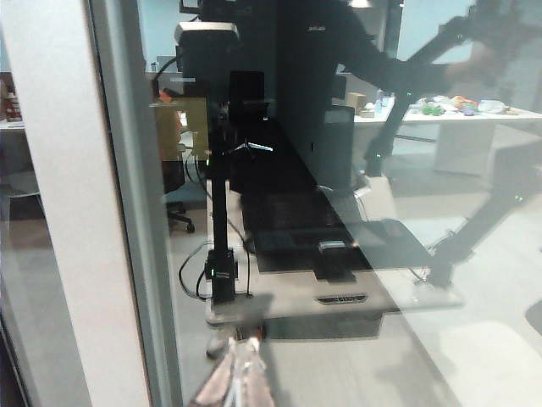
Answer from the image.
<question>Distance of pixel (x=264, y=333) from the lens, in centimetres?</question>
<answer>roughly 95.5 centimetres</answer>
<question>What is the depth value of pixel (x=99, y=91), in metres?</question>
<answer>roughly 0.179 metres</answer>
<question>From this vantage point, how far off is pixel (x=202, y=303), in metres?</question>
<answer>roughly 1.042 metres</answer>
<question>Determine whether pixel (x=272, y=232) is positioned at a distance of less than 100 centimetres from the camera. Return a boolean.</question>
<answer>false</answer>
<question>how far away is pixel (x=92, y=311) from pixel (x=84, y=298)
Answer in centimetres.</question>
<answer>roughly 1.0 centimetres</answer>
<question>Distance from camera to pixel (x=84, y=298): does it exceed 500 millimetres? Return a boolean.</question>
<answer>false</answer>
